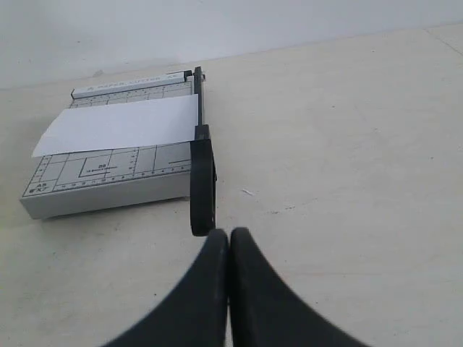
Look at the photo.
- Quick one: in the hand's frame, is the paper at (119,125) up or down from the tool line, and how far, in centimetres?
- For the arm to point straight at the paper at (119,125), its up/down shift in the end effector's frame is 4.6 centimetres down.
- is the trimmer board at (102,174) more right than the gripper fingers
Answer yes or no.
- no
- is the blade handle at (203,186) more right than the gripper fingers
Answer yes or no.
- no
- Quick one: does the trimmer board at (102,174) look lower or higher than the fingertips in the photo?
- In the photo, the trimmer board at (102,174) appears higher than the fingertips.
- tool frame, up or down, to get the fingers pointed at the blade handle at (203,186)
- In gripper coordinates, the vertical direction toward the blade handle at (203,186) is down.
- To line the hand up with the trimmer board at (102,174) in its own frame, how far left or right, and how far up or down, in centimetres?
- Move the gripper 13.0 centimetres to the left and 7.4 centimetres down.
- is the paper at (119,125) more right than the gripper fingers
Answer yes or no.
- no
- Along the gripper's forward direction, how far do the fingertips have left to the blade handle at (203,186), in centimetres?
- 16.2 centimetres ahead.
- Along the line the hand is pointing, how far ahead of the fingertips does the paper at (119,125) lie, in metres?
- It's 0.332 metres.
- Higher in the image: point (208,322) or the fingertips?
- The fingertips are higher in the image.
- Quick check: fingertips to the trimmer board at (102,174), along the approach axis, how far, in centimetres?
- 24.3 centimetres or so.
